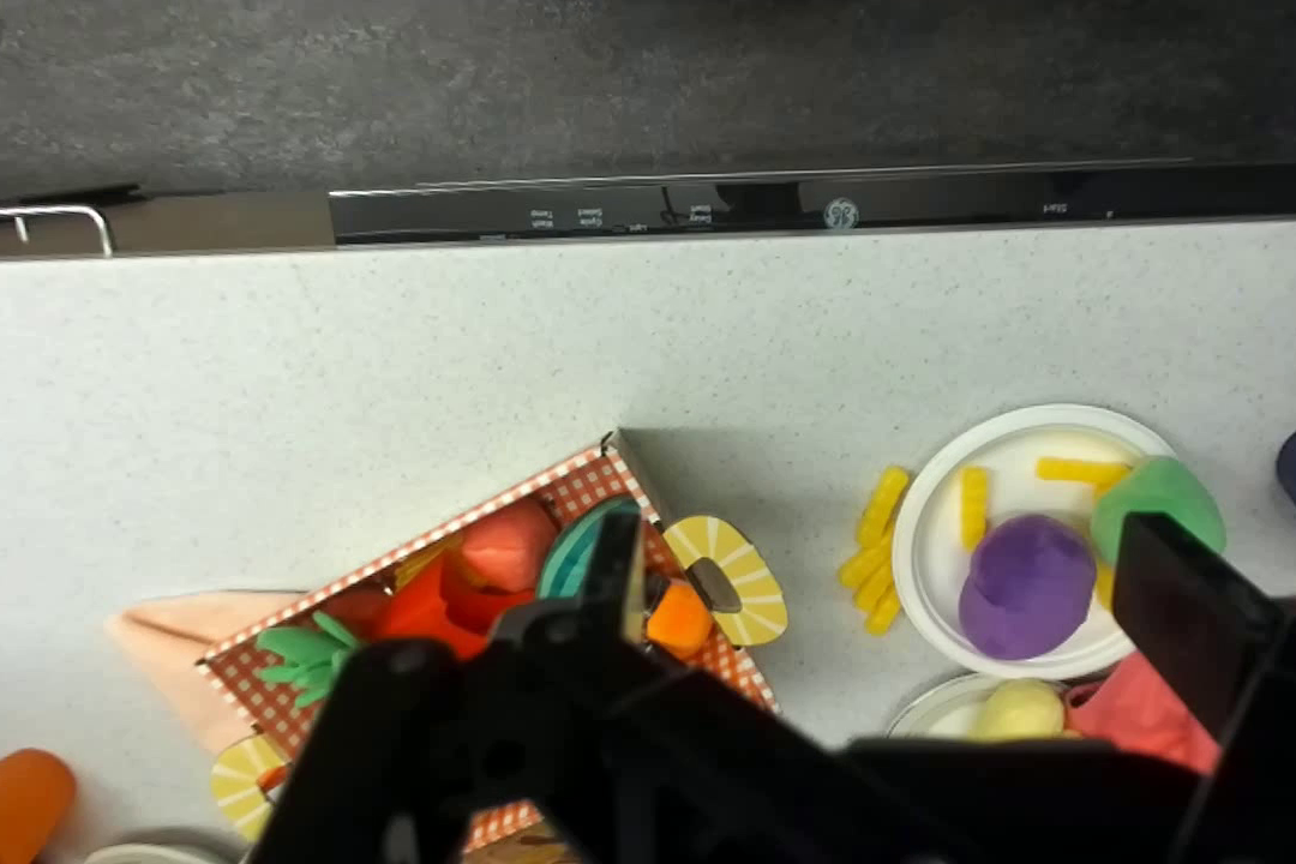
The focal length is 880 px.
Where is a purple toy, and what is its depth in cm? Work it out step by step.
Pixel: (1026, 595)
Opposite edges: (1007, 659), (1048, 517)
Size in the image = √((1048 - 1007)² + (659 - 517)²) = 148 px
Actual size ≈ 8.3 cm
Depth = focal length × actual size / size in the image = 880 × 8.3 / 148 = 49.4 cm
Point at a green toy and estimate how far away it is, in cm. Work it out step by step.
Pixel: (311, 649)
Opposite edges: (278, 683), (330, 616)
Size in the image = √((330 - 278)² + (683 - 616)²) = 85 px
Actual size ≈ 4.3 cm
Depth = focal length × actual size / size in the image = 880 × 4.3 / 85 = 44.5 cm
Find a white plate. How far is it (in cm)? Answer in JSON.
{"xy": [1090, 433], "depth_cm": 49.2}
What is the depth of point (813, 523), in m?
0.535
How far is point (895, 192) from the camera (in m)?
0.525
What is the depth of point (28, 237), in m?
0.686
